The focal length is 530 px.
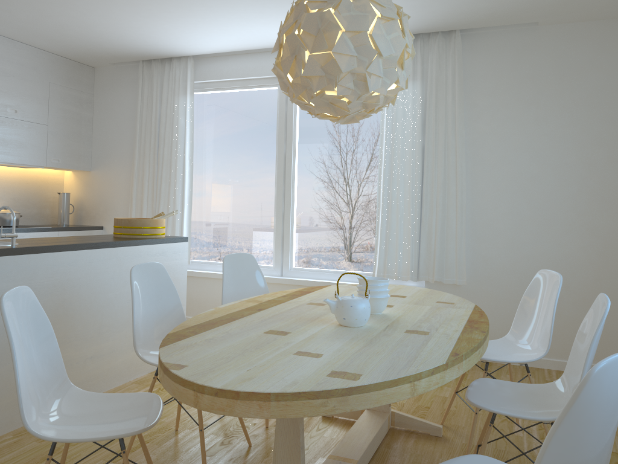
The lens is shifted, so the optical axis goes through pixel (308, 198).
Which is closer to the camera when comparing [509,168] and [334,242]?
[509,168]

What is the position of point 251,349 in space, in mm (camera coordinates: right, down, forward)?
(-188, 493, 1744)

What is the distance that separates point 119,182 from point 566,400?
489 cm

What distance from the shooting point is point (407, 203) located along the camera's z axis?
451 centimetres

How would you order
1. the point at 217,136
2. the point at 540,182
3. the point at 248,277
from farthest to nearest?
the point at 217,136, the point at 540,182, the point at 248,277

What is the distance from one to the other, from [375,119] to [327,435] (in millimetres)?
2852

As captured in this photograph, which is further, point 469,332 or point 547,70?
point 547,70

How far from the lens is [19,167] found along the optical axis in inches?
212

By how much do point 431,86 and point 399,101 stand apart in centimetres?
29

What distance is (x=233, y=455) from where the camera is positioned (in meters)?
2.57

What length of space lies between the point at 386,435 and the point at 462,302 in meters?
0.82

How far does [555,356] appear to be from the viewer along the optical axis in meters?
4.15

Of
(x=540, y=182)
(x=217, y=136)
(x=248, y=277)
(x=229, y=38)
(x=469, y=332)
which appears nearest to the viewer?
(x=469, y=332)

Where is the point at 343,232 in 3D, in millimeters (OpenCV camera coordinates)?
(314, 313, 4914)

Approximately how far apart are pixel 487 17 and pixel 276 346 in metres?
3.34

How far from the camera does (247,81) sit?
5294 millimetres

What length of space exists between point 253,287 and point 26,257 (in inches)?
52.0

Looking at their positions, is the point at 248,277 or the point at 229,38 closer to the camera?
the point at 248,277

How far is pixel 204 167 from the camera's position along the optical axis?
5488mm

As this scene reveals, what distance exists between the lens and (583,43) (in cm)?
414

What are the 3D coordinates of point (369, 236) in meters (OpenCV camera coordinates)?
(0.55, 0.34, 4.82)

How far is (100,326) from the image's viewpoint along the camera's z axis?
334 cm

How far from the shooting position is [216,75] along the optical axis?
17.6 ft
